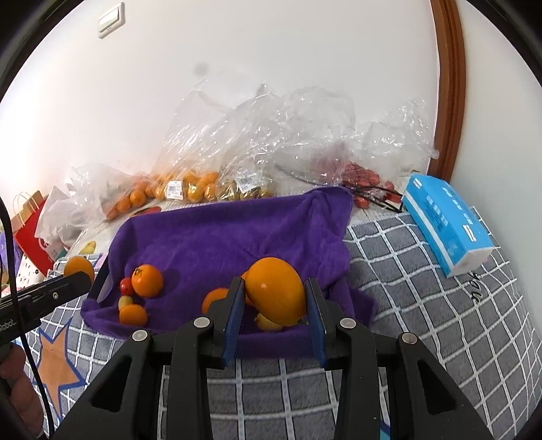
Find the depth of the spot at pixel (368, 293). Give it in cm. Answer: 20.5
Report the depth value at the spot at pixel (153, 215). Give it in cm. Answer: 31.2
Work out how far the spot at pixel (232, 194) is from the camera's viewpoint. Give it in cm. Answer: 36.0
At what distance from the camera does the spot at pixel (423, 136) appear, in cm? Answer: 29.4
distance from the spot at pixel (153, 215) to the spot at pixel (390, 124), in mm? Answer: 492
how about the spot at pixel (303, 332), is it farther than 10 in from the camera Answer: no
